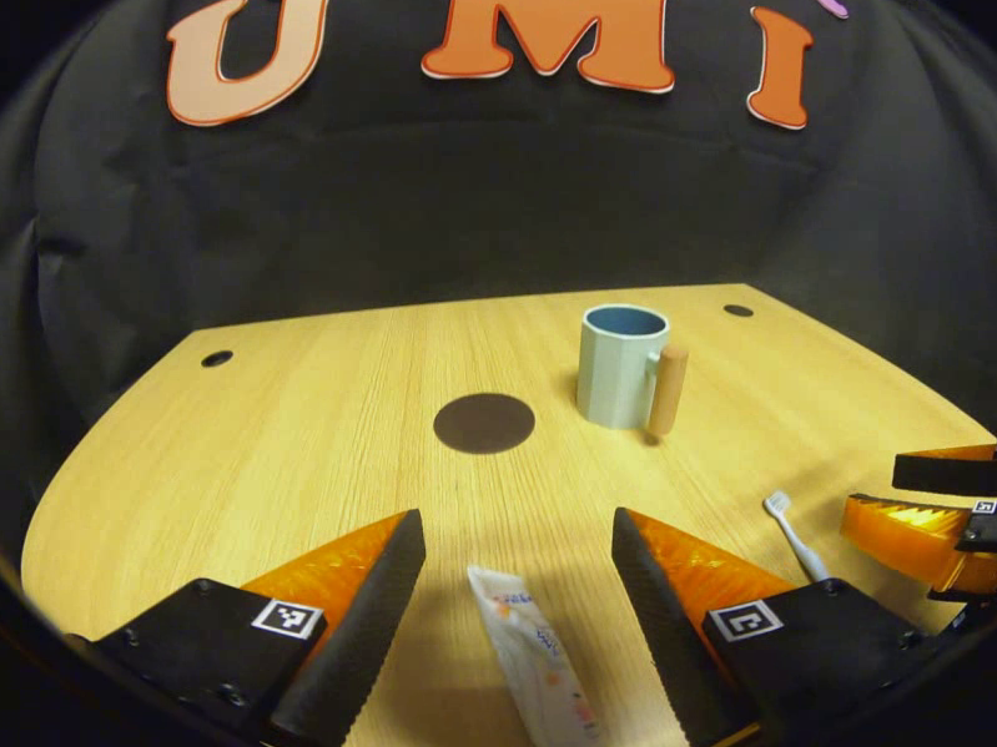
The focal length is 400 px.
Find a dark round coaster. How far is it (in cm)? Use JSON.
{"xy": [483, 423], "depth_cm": 33.2}
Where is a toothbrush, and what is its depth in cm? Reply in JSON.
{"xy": [776, 504], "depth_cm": 22.4}
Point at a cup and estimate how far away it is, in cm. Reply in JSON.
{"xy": [633, 363], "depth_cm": 29.0}
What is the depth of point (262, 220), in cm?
46.6
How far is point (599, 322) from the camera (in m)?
0.326
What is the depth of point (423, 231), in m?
0.544
